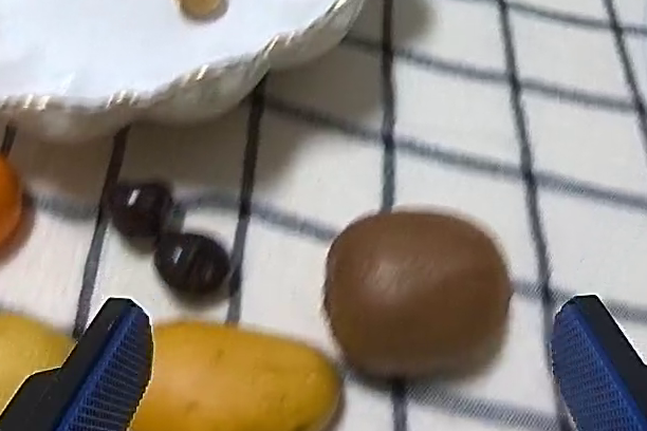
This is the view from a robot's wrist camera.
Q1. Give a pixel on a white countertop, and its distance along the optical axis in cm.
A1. I can't see the white countertop here.

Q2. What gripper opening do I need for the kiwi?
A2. Around 6.1 cm.

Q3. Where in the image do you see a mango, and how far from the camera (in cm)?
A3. (236, 392), 18.5 cm

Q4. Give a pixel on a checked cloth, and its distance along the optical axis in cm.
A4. (553, 144), 28.2 cm

